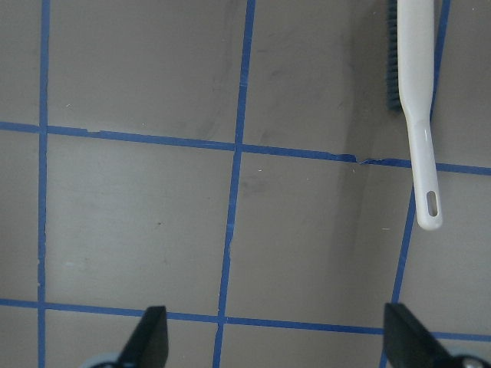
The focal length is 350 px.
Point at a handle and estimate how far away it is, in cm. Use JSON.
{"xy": [426, 192], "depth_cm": 38.6}
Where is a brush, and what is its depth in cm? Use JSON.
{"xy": [410, 17], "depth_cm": 38.3}
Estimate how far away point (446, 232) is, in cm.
48.0
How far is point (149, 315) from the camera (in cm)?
13.5
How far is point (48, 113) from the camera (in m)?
0.44
